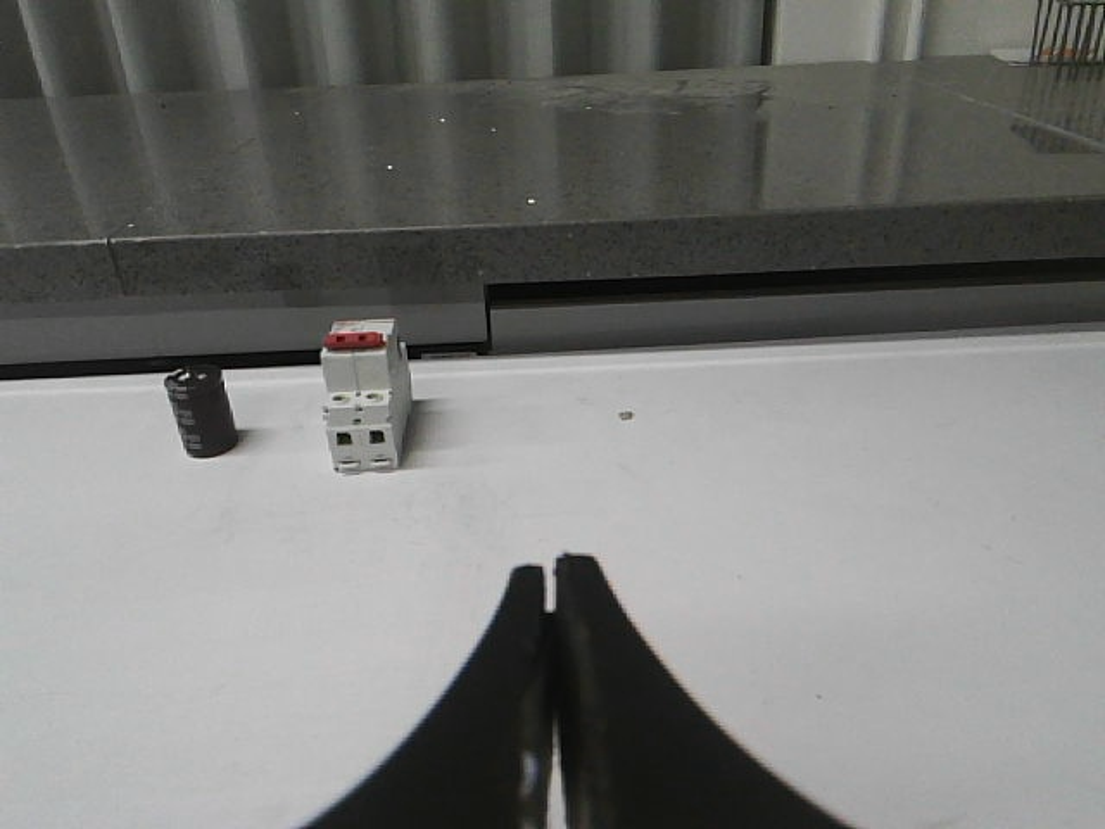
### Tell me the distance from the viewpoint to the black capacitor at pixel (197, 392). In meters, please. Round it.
Somewhere near 0.47 m.

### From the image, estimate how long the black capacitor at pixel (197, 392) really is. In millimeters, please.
Around 51 mm, longest side.

